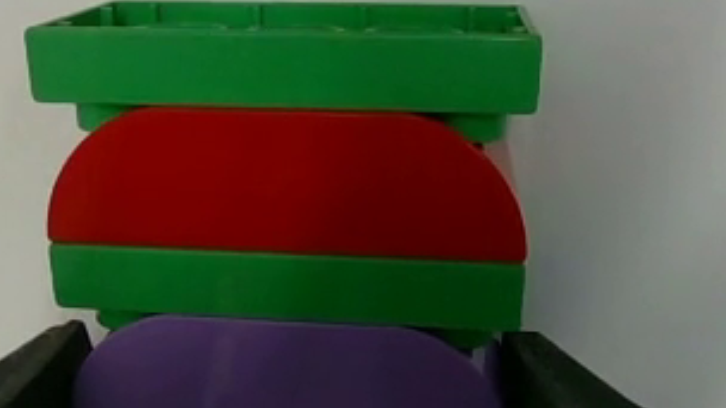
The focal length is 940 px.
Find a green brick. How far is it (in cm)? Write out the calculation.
Pixel: (259, 285)
Opposite edges: (54, 277), (522, 298)
Apparent size = √((522 - 54)² + (298 - 277)²) = 468 px
Physical size ≈ 6.4 cm
Distance = focal length × physical size / apparent size = 940 × 6.4 / 468 = 12.9 cm
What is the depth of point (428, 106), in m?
0.118
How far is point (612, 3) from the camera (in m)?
0.135
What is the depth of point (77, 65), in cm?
12.0
